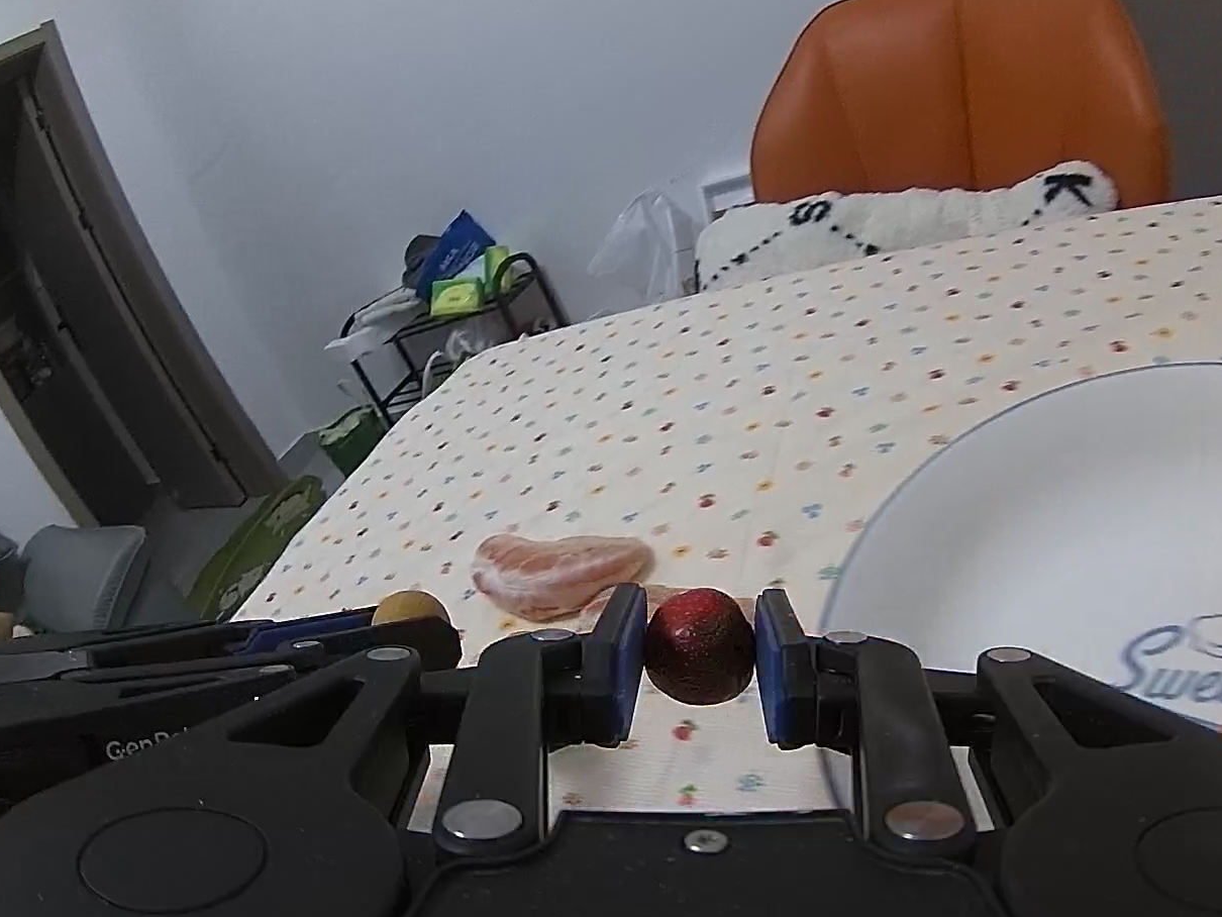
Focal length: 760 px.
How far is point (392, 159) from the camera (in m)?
1.890
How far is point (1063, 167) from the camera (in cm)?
58.7
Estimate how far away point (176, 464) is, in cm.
260.3
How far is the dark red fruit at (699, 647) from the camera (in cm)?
13.2
